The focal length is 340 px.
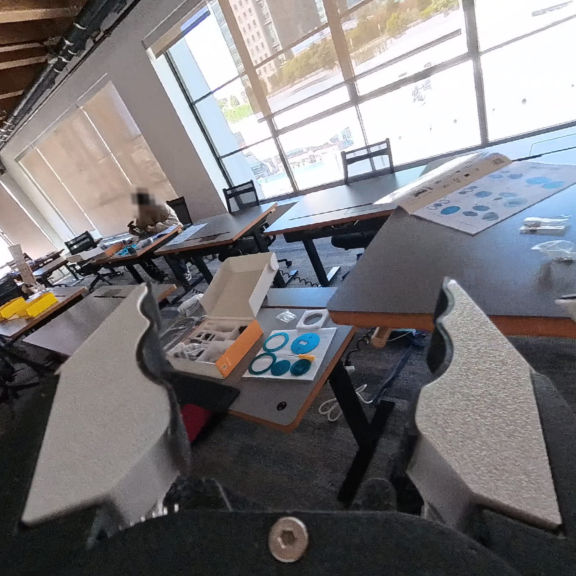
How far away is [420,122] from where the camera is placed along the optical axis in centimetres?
371.5

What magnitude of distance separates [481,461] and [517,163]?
3.084ft

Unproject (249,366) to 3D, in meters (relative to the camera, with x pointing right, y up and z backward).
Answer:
(-0.149, -0.316, -1.330)

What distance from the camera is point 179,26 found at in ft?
14.050

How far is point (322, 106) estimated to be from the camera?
4.175 metres

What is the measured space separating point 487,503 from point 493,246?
591 millimetres

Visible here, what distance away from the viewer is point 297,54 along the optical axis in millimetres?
3966

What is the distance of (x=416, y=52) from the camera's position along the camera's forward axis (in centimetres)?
339.5

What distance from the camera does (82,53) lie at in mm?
5013

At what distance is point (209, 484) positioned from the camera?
177.7 centimetres

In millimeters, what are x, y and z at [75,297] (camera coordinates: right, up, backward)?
(-2071, -101, -3388)

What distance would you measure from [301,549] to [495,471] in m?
0.039

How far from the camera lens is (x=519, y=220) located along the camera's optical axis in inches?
22.94

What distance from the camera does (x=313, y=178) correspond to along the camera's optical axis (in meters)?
4.830

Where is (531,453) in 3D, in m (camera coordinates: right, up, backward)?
(0.047, -0.032, -0.062)

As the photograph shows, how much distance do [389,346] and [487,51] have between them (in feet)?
9.687
